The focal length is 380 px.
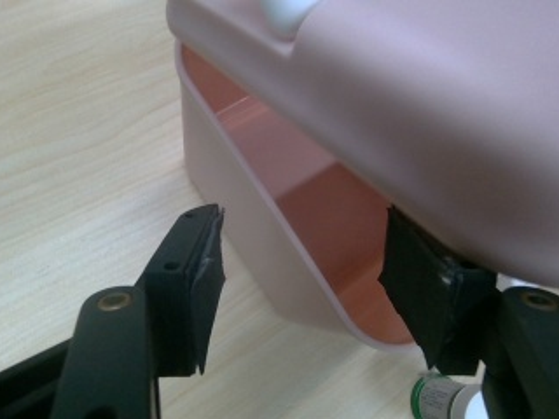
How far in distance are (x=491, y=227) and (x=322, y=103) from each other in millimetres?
50

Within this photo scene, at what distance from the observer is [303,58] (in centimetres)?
9.6

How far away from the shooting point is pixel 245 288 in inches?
10.03

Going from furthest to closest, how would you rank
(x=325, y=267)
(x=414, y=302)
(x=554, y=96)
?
(x=325, y=267) > (x=414, y=302) > (x=554, y=96)

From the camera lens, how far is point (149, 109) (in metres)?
0.27

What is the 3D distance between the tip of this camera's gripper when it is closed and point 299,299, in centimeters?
7.9

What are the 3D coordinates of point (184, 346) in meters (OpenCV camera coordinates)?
(-0.019, 0.027, 0.075)

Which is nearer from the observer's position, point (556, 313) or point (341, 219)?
point (556, 313)

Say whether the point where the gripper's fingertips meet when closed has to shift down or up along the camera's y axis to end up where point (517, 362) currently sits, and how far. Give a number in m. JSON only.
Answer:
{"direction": "down", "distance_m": 0.017}

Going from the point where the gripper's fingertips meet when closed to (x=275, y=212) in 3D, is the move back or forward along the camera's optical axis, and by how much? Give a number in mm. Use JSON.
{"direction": "forward", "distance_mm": 25}

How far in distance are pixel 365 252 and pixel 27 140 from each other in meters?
0.24

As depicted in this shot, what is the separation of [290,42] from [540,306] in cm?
8.1

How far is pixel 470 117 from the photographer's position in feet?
0.20

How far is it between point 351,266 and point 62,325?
192 millimetres

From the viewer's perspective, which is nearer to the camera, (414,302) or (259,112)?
(414,302)

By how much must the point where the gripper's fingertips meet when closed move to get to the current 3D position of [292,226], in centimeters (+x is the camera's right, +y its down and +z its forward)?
(0.3, 0.4, 15.6)

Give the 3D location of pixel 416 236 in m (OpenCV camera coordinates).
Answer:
(0.030, 0.006, 0.084)

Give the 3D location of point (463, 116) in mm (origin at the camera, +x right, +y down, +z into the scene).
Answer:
(30, -15, 63)

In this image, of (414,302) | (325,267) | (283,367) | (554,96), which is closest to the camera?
(554,96)

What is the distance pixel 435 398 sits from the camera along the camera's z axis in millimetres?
245

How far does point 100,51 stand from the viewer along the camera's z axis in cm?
26.8

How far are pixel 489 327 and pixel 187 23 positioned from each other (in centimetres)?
12.3

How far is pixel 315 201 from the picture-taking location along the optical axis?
0.28 meters

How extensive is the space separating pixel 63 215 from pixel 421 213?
0.760 feet

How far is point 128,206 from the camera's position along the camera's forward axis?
248mm

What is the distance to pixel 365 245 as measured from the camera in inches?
11.07

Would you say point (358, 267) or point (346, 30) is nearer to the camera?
point (346, 30)
